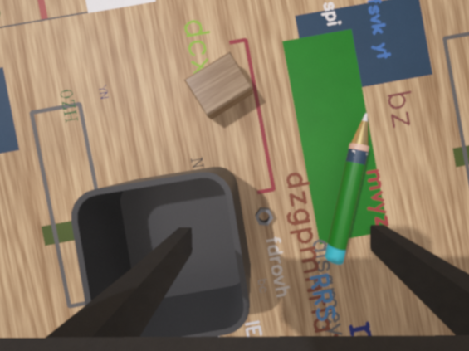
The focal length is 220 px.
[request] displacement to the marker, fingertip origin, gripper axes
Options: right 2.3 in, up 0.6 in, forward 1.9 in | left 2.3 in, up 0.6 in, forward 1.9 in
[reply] right 2.3 in, up 0.6 in, forward 1.9 in
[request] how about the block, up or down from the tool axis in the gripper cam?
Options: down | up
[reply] up
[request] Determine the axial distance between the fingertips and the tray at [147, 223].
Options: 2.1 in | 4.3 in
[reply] 2.1 in
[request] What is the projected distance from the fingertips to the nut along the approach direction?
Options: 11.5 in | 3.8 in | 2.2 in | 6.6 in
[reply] 2.2 in
